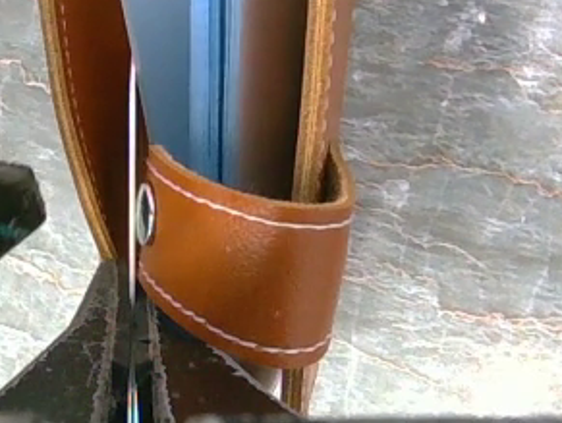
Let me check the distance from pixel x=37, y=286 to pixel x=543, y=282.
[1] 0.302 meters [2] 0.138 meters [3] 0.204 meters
2
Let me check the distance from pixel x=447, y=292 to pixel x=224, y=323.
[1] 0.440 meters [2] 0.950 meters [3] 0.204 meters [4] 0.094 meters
4
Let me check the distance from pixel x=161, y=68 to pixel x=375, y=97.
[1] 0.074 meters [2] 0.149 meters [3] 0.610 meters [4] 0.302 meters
1
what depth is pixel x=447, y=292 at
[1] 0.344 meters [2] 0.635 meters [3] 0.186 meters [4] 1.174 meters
3
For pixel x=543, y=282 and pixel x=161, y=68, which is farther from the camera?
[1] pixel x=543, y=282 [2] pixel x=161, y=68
1
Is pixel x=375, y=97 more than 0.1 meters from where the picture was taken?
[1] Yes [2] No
1
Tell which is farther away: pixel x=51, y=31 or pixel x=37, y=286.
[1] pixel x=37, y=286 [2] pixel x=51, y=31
1
